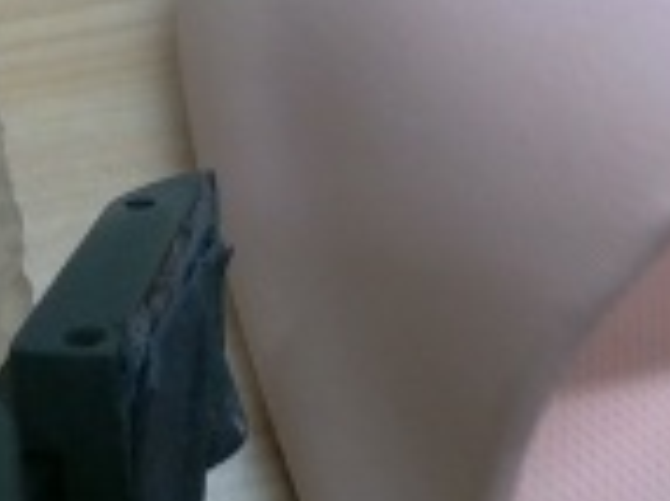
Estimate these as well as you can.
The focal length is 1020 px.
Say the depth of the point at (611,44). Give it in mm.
108mm.
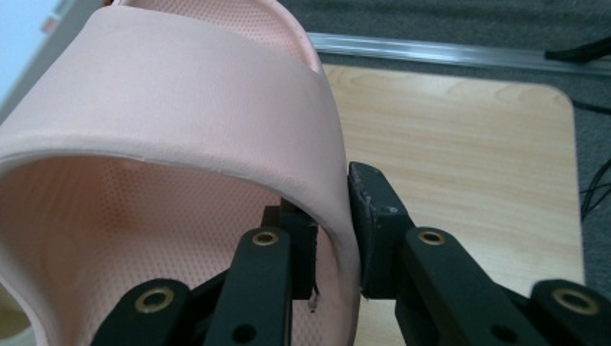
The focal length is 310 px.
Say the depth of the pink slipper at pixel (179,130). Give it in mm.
65mm.
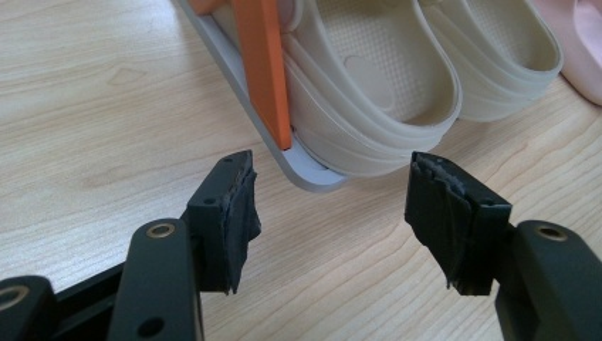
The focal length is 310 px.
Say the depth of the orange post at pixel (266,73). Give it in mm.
154mm.
